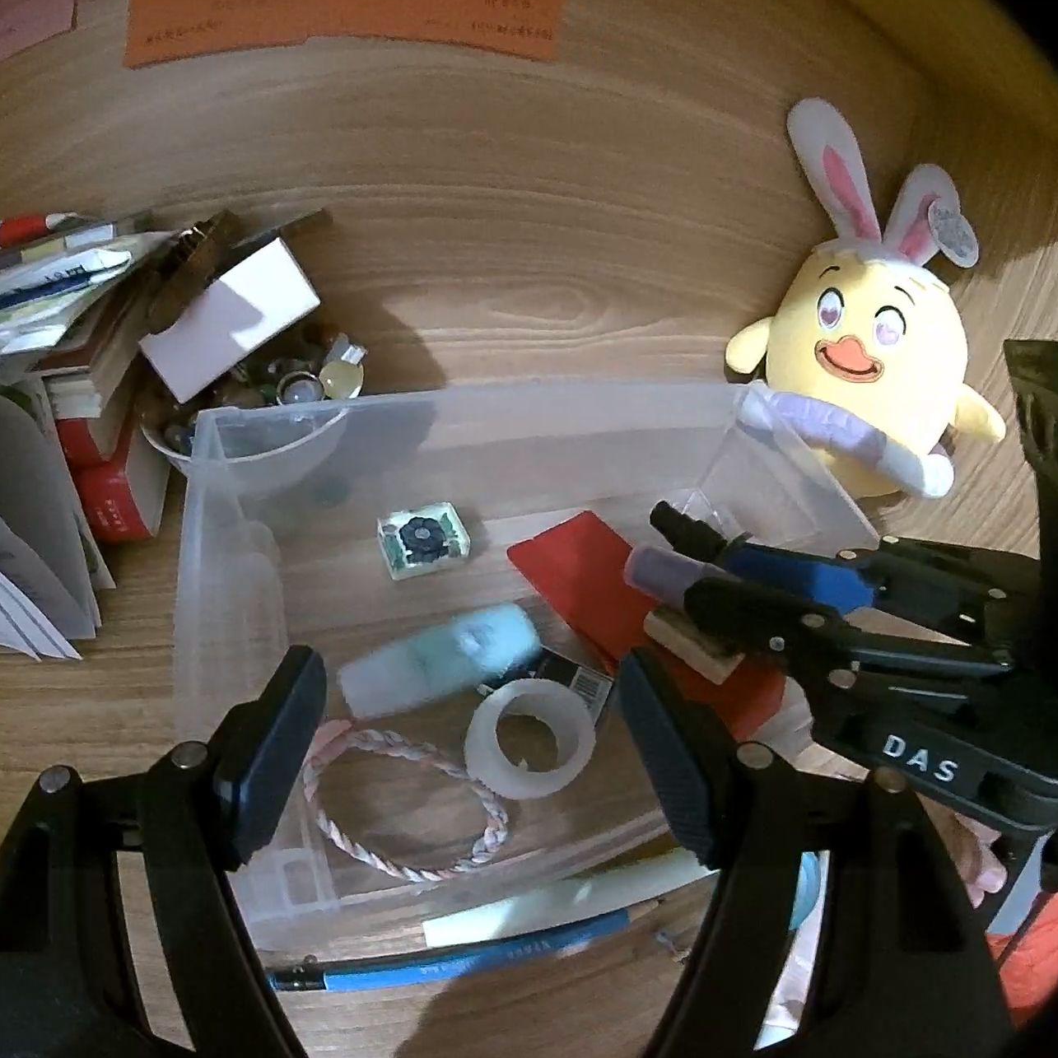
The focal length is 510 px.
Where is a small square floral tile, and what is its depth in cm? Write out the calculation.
Pixel: (422, 539)
Edges: (381, 551), (464, 525)
Size in the image = sqrt((464 - 381)^2 + (551 - 525)^2) = 87 px
Real size ≈ 3.7 cm
Distance from the camera = focal length * real size / size in the image = 510 * 3.7 / 87 = 21.7 cm
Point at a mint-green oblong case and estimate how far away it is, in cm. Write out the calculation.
Pixel: (445, 659)
Edges: (343, 699), (534, 624)
Size in the image = sqrt((534 - 343)^2 + (699 - 624)^2) = 205 px
Real size ≈ 7.4 cm
Distance from the camera = focal length * real size / size in the image = 510 * 7.4 / 205 = 18.4 cm
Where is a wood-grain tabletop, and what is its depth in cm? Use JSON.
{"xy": [556, 263], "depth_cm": 26.8}
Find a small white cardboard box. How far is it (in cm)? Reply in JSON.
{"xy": [231, 321], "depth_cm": 17.2}
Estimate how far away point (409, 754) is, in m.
0.158
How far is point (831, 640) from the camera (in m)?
0.107
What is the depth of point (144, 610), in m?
0.188
